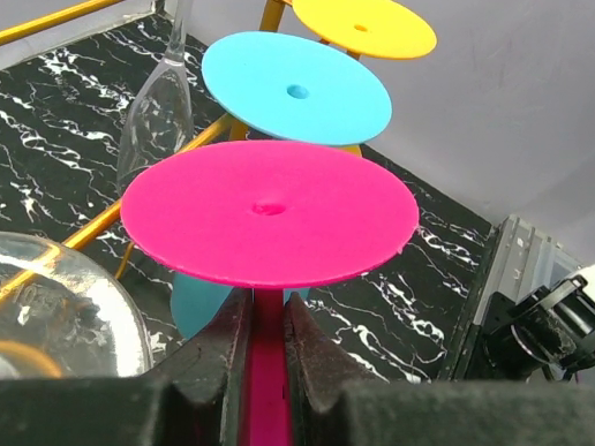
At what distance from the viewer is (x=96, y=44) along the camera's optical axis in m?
0.71

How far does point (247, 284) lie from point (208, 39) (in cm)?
87.3

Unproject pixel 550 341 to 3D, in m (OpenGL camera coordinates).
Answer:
(0.258, -0.121, -0.465)

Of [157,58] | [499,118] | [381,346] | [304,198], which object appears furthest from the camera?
[157,58]

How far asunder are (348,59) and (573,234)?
0.67 meters

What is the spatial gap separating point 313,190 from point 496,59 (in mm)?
623

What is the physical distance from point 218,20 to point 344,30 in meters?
0.70

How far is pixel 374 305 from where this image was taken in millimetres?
557

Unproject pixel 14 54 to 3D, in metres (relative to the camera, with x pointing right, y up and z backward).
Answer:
(-0.404, 0.240, -0.630)

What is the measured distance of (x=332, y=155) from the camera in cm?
14.5

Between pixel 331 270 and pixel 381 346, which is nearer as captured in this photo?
pixel 331 270

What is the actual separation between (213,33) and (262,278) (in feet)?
2.83

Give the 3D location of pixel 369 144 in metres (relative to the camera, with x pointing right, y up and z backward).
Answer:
(0.125, 0.137, -0.807)

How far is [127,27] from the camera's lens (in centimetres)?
77.4

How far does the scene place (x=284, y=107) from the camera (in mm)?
168

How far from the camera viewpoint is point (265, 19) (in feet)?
0.83

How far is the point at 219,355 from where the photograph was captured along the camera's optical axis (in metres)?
0.09

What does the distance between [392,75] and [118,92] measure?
16.56 inches

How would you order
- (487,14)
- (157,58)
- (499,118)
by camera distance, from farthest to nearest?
(157,58) → (499,118) → (487,14)

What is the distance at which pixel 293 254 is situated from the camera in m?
0.10

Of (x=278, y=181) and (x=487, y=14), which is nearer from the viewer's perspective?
(x=278, y=181)

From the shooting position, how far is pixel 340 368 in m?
0.08

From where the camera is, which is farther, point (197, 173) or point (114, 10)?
point (114, 10)
